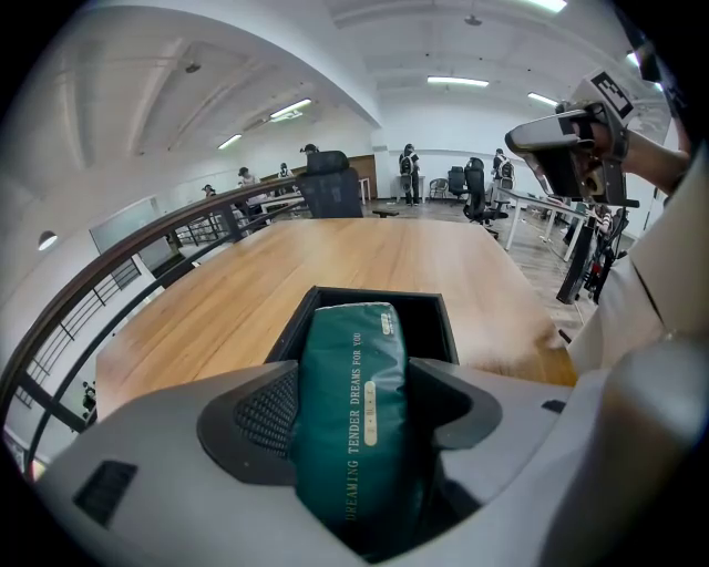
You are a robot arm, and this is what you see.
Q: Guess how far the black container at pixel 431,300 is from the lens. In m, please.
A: 0.139 m
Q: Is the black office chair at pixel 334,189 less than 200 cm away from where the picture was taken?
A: Yep
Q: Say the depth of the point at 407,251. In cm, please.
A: 41.7 cm
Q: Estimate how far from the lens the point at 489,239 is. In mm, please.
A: 442 mm
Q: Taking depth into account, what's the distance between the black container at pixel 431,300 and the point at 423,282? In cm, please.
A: 17.9 cm
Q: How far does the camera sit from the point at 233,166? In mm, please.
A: 4477 mm
